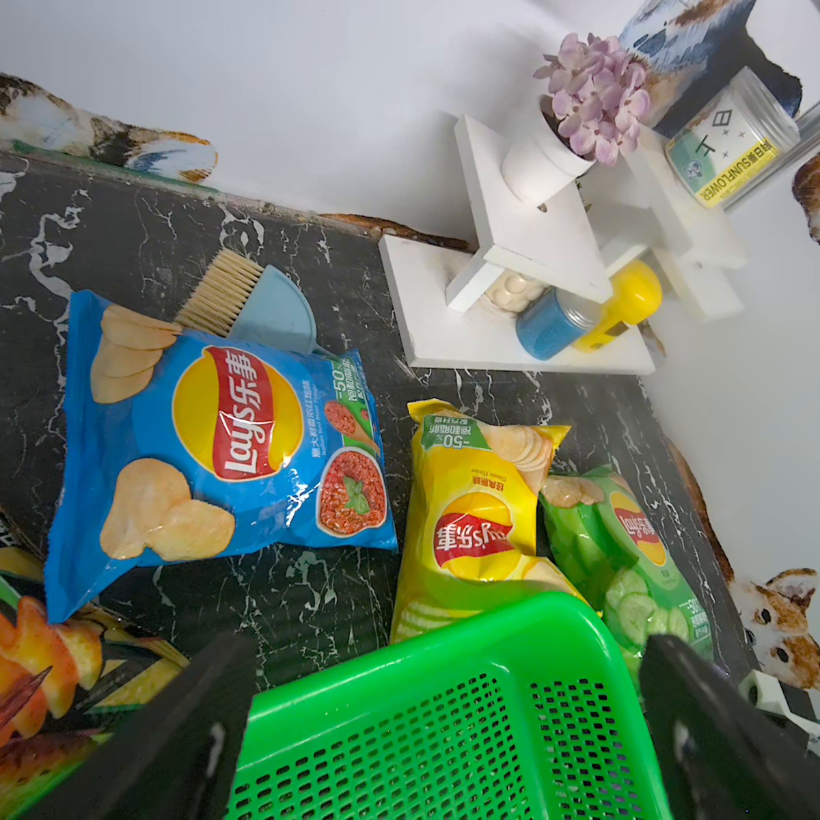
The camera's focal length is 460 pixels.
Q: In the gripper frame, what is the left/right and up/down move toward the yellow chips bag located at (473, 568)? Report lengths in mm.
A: right 16 / down 169
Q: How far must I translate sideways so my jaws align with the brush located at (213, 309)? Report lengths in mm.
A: left 195
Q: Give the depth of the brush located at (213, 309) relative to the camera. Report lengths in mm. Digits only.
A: 377
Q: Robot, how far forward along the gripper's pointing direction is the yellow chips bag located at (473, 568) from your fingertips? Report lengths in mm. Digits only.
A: 188
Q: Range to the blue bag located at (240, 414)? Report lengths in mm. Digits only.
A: 275
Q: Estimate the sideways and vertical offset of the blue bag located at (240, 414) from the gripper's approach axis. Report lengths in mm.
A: left 126 / down 43
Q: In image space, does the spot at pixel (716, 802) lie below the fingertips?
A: yes
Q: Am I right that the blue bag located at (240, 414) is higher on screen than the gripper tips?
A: yes
